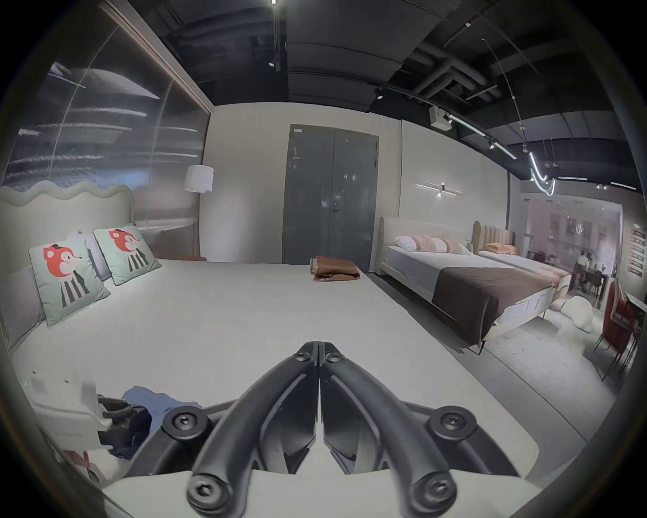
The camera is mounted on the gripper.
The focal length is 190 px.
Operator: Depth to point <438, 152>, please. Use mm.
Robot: Approximately 2860 mm
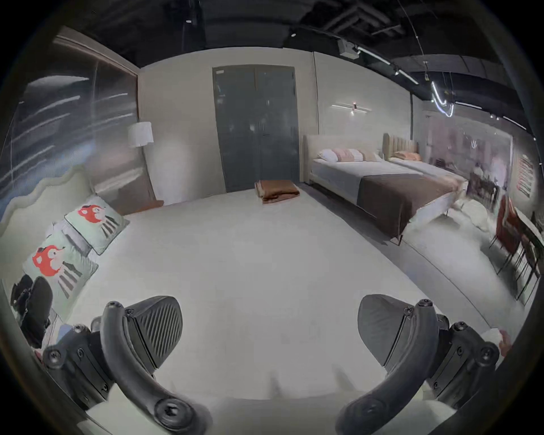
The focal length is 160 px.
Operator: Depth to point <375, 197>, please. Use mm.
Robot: Approximately 1470 mm
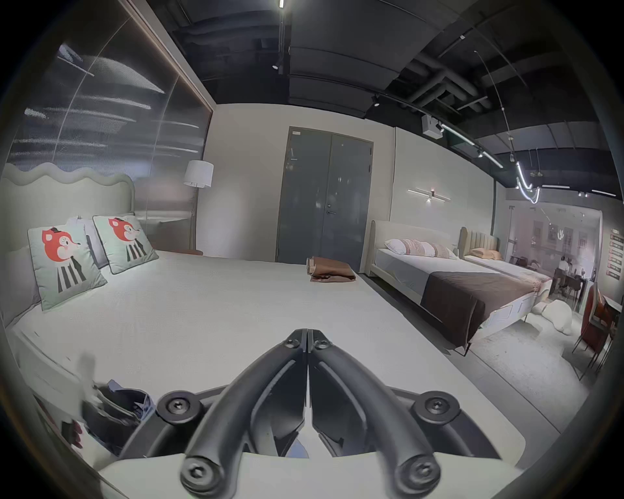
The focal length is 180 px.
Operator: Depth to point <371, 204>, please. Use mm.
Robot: Approximately 2967 mm
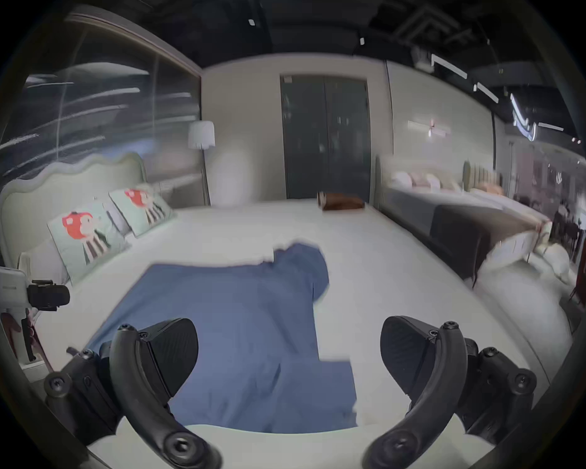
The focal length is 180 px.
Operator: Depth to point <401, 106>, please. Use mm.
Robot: Approximately 2205 mm
